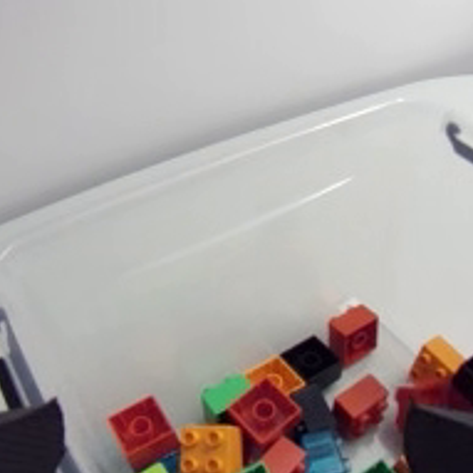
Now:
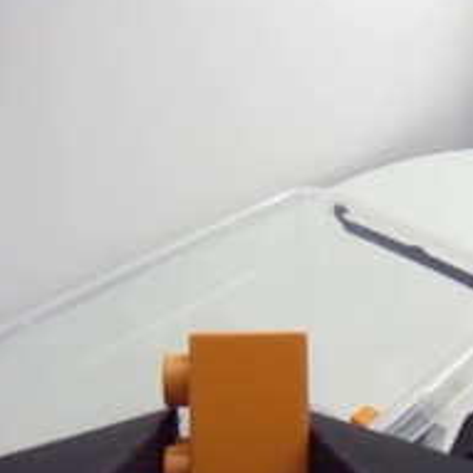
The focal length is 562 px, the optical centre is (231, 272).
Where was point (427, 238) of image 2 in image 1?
out of view
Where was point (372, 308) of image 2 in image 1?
[465, 238]
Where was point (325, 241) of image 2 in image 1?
[430, 158]
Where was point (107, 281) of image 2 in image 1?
[201, 172]
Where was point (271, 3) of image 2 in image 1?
out of view
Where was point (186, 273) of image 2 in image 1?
[284, 172]
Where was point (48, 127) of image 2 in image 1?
out of view
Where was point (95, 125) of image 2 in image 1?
out of view
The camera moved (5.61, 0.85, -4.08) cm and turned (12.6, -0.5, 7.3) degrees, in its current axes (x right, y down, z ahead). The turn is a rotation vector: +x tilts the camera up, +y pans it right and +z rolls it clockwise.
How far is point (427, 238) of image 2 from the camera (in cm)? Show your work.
Same point in image 1: out of view, so can't triangulate
Depth by eye ≈ 31.8 cm
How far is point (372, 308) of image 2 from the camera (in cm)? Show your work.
Same point in image 1: (465, 238)
Lens distortion: too large to triangulate
Depth by eye ≈ 37.0 cm
